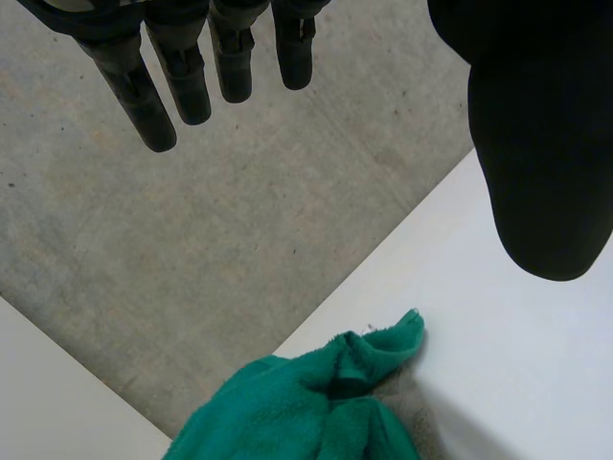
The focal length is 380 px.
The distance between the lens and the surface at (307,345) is 57cm.
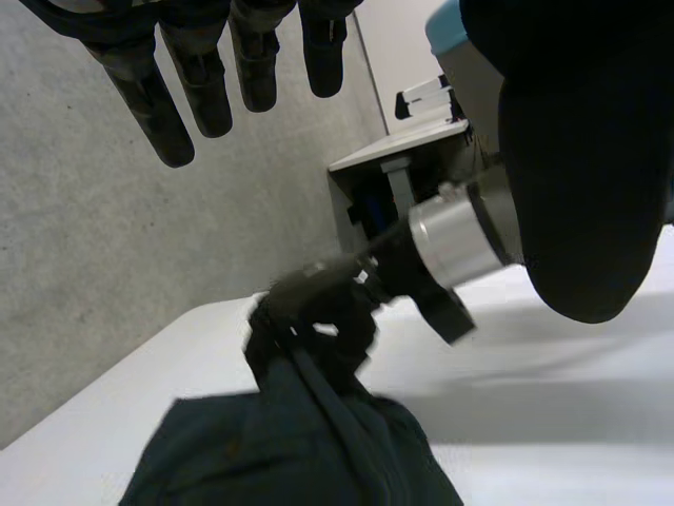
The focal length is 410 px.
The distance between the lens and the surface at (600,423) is 31cm.
